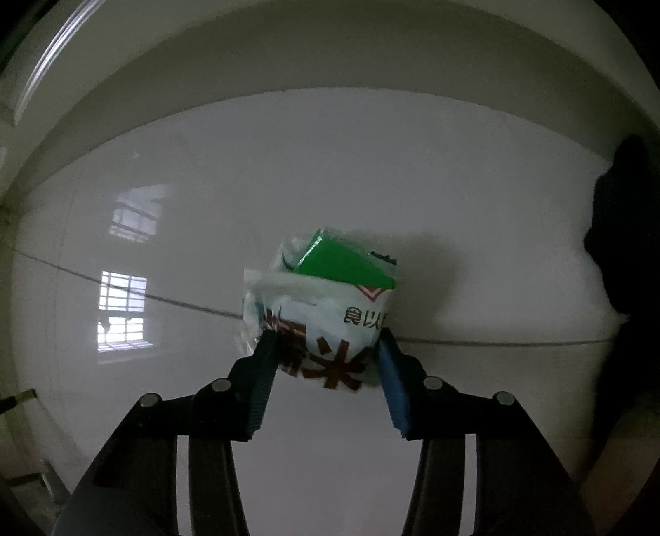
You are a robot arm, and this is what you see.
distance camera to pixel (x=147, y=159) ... 0.182m
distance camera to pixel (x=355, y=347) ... 0.103m
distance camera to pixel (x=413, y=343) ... 0.129m
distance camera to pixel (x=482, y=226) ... 0.129m
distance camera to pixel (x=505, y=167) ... 0.129m
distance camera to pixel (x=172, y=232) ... 0.164m
